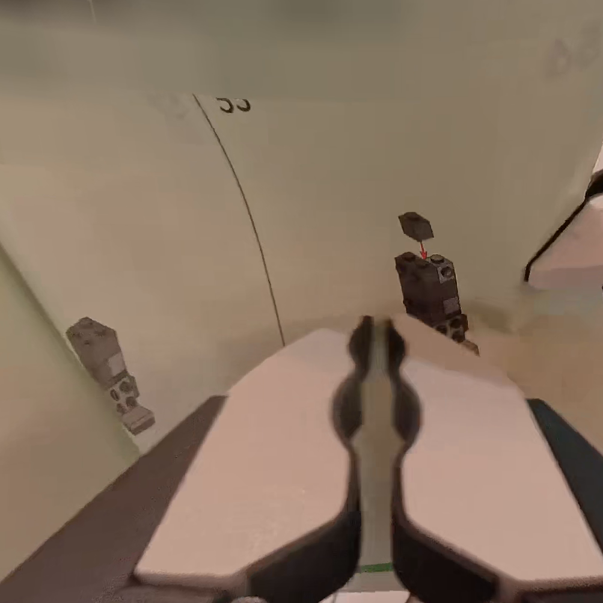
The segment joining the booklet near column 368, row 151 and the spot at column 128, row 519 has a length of 8.1 centimeters.
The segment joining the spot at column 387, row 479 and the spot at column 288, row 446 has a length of 7.0 centimeters.
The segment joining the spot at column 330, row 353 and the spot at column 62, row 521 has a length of 10.7 centimeters.
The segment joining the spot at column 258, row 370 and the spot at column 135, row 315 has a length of 4.9 centimeters.
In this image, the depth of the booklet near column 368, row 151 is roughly 10.5 centimeters.
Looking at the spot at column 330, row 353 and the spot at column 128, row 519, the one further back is the spot at column 330, row 353.
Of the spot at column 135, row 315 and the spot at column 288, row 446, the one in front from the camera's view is the spot at column 288, row 446.
